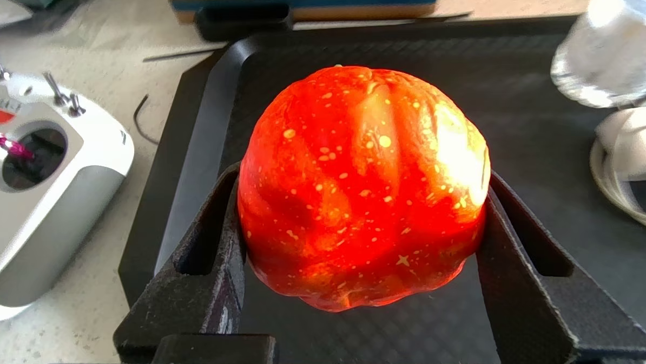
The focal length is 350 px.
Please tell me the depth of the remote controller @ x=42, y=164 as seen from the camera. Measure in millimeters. 258mm
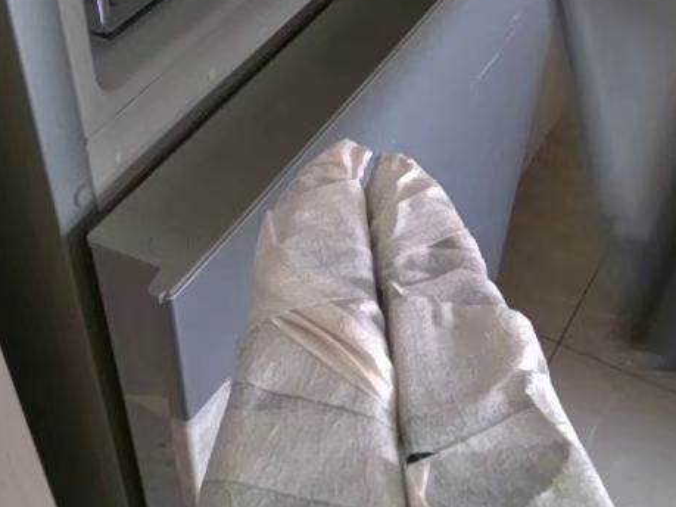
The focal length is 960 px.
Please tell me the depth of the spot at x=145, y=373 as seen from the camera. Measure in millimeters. 497mm
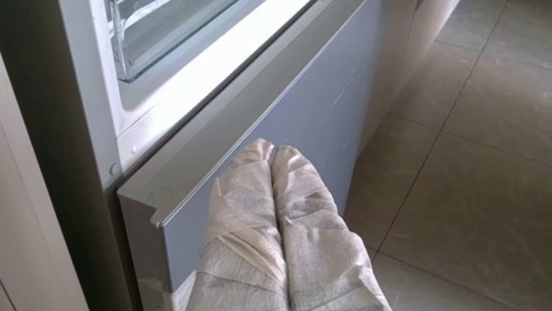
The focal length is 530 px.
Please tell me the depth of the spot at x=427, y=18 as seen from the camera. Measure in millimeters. 1846mm
